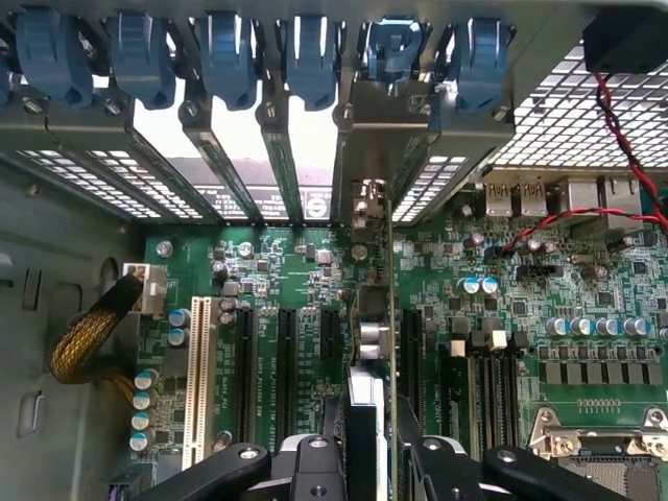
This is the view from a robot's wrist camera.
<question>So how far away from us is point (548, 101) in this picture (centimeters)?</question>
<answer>13.1 centimeters or so.</answer>
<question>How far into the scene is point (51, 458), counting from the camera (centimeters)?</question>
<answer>I'd say 15.2 centimeters.</answer>
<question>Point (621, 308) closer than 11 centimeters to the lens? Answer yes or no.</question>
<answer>no</answer>
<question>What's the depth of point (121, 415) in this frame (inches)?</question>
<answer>7.8 inches from the camera.</answer>
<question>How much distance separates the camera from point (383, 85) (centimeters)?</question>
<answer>I'd say 10.7 centimeters.</answer>
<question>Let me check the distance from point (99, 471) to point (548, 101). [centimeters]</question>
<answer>Approximately 23.2 centimeters.</answer>
